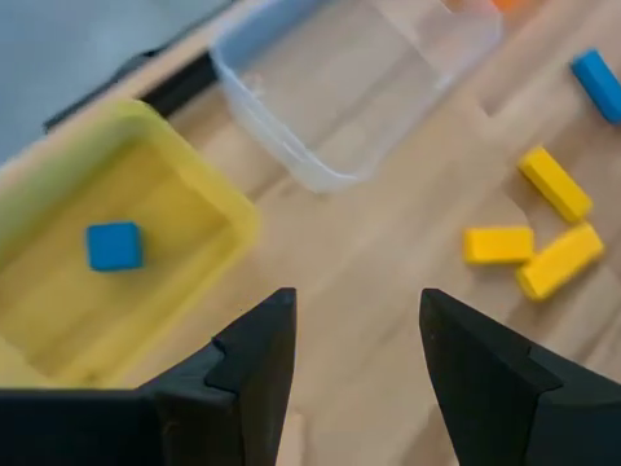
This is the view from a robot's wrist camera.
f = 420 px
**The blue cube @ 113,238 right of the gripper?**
No

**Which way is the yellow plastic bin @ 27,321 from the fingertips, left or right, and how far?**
Left 21.9 cm

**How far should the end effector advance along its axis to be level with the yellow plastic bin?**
About 15.4 cm

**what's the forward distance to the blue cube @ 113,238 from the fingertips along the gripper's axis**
About 16.5 cm

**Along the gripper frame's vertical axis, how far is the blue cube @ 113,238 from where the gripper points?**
Down 4.1 cm

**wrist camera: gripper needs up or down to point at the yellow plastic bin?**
Down

